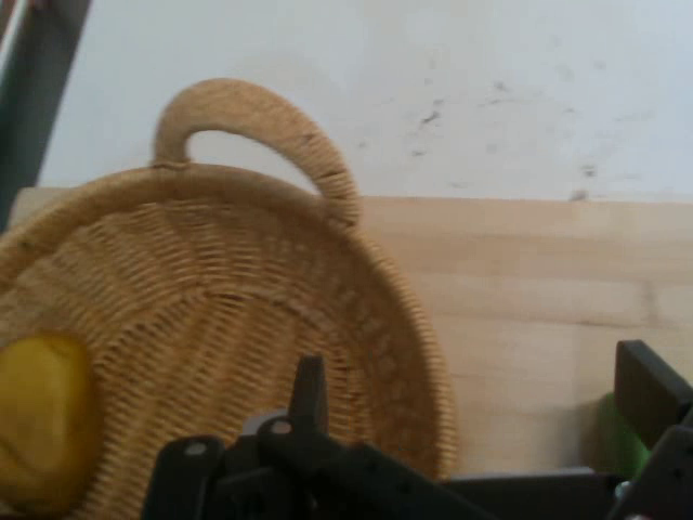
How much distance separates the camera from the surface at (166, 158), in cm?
I'd say 32.1 centimetres.
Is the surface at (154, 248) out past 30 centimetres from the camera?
Yes.
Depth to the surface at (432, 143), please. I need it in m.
Somewhere near 0.392 metres.
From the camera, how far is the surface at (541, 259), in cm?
I'd say 35.6 centimetres.
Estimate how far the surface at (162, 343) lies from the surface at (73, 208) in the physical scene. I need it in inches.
Best guess: 3.5 inches.
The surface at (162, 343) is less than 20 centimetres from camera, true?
No.
